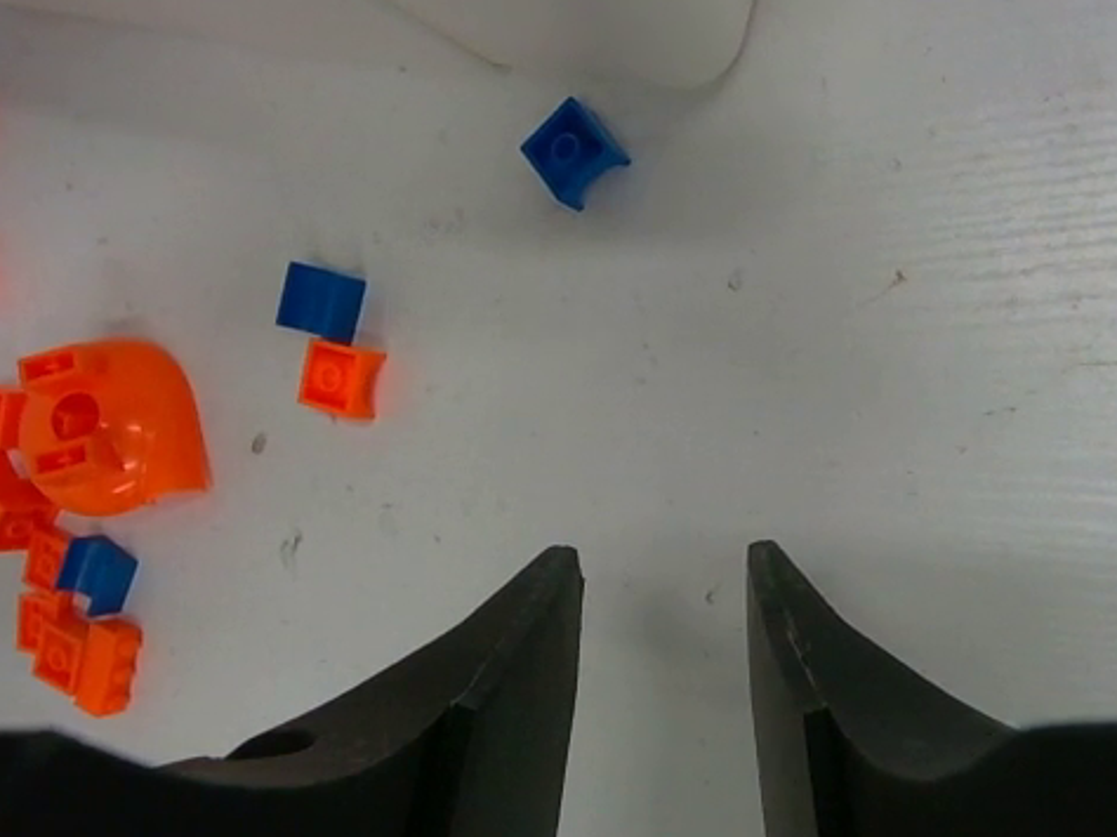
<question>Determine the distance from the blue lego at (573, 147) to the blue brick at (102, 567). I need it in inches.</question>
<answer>6.7in.</answer>
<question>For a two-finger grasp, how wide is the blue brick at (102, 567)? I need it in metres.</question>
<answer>0.018m.</answer>
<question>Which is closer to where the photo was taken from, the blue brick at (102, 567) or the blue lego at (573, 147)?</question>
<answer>The blue lego.</answer>
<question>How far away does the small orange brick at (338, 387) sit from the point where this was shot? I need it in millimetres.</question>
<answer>213mm.</answer>
